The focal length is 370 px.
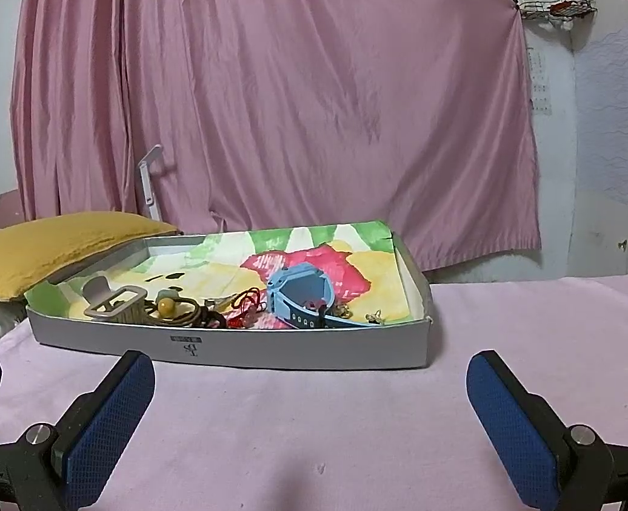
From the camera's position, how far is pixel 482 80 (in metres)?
1.146

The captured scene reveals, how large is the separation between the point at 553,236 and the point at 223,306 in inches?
56.71

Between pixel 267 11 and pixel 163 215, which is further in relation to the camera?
pixel 163 215

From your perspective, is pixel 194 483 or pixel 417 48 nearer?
pixel 194 483

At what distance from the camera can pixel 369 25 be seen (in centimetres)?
113.8

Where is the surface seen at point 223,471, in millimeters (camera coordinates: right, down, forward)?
(-45, 109, 162)

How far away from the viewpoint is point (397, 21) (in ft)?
3.661

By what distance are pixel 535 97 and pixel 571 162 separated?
29.8 centimetres

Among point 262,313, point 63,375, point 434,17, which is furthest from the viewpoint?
point 434,17

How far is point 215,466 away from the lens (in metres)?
0.165

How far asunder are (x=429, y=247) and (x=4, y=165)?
7.783ft

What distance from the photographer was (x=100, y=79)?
1.315 m

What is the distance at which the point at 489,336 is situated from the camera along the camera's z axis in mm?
268

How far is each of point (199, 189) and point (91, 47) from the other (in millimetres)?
848

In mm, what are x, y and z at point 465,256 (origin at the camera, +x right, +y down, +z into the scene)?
(584, 5, 1359)

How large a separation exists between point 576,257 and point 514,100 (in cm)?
66.7

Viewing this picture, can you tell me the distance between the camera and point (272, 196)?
1.429 metres

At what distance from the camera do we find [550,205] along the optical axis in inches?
49.88

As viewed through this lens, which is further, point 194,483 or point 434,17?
point 434,17

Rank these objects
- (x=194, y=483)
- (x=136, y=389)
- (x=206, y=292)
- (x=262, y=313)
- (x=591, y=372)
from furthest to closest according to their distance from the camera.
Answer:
(x=206, y=292), (x=262, y=313), (x=591, y=372), (x=194, y=483), (x=136, y=389)

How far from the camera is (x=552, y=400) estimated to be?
0.606ft

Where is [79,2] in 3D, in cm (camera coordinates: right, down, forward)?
(-112.7, -121.4, 121.9)

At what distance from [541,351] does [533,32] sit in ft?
4.696
